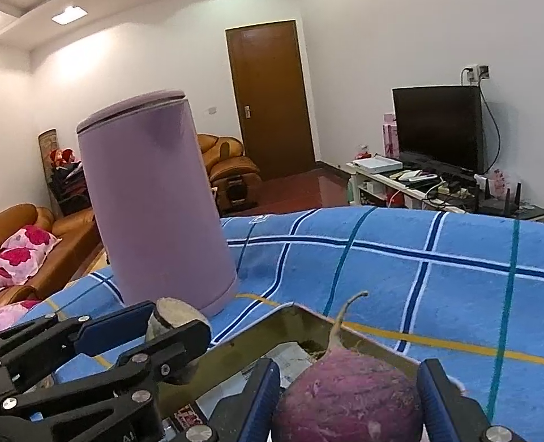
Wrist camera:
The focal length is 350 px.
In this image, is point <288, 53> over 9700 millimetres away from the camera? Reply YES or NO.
NO
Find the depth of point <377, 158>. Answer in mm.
I'd estimate 2336 millimetres.
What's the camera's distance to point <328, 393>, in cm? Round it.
I'd say 9 centimetres.
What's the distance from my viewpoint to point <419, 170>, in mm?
It's 1930 millimetres away.
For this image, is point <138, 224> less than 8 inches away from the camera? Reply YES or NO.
NO
